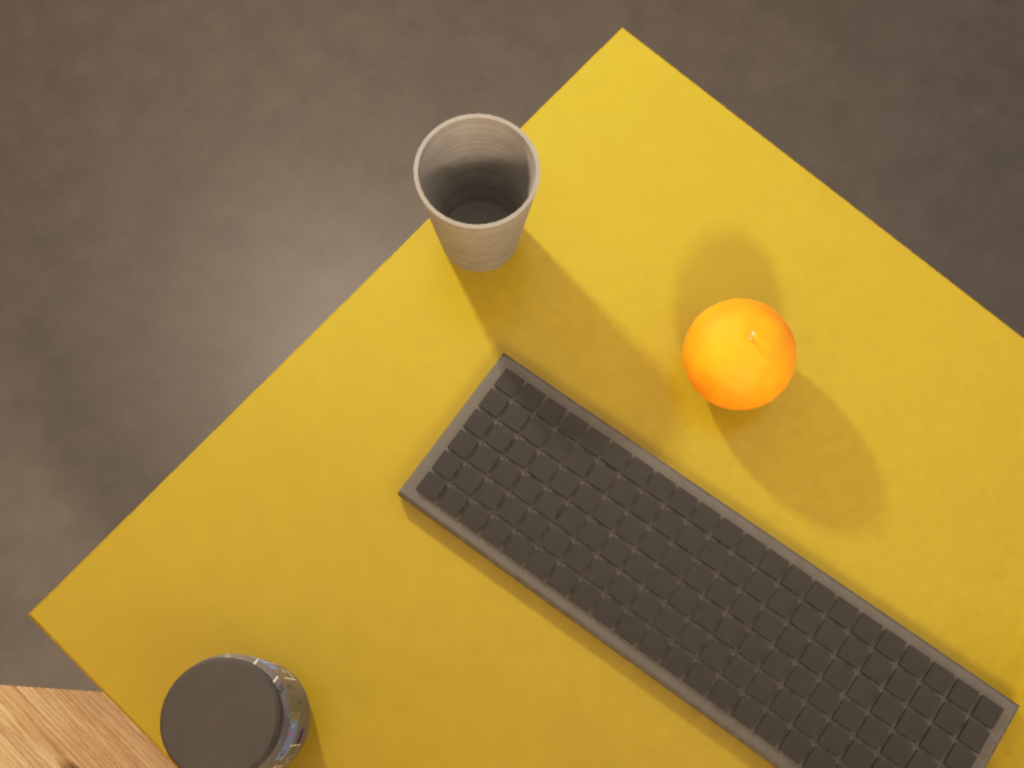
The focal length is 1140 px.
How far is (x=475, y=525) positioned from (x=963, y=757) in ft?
1.192

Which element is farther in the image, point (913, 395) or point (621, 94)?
point (621, 94)

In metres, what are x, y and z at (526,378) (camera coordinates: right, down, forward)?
(0.011, -0.004, 0.835)

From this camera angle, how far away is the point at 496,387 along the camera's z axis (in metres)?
0.832

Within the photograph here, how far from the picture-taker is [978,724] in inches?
30.29

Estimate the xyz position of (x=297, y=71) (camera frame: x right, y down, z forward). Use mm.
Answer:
(-342, -498, 1809)

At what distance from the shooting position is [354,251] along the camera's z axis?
5.652ft

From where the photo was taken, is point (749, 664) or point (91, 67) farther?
point (91, 67)

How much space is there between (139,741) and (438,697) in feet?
1.385

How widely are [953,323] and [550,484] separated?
33.6cm

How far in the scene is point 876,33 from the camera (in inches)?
72.50

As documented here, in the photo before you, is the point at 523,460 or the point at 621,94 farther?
the point at 621,94

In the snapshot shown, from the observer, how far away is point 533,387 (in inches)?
32.67

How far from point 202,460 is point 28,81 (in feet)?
4.041

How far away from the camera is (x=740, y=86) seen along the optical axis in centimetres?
181.1

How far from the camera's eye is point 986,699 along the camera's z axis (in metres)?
0.771

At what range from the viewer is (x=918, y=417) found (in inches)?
33.25
